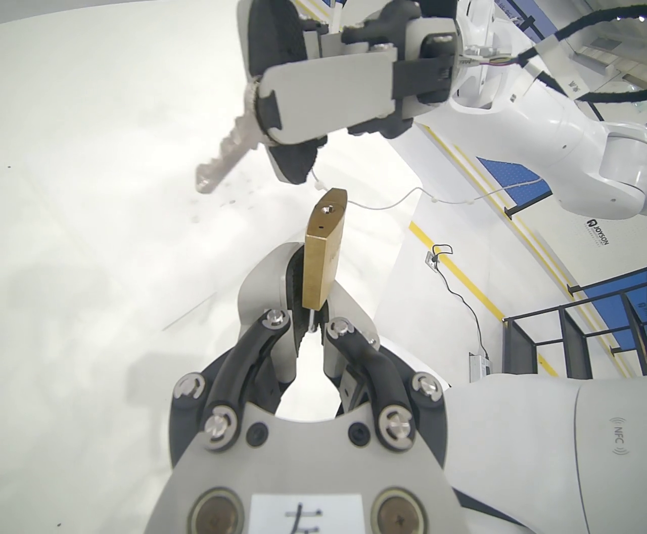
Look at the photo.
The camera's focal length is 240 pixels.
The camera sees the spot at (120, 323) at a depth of 19.9 centimetres.
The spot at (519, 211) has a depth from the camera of 297.0 centimetres.
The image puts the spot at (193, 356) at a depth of 22.1 centimetres.
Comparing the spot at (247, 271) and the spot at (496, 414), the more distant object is the spot at (496, 414).
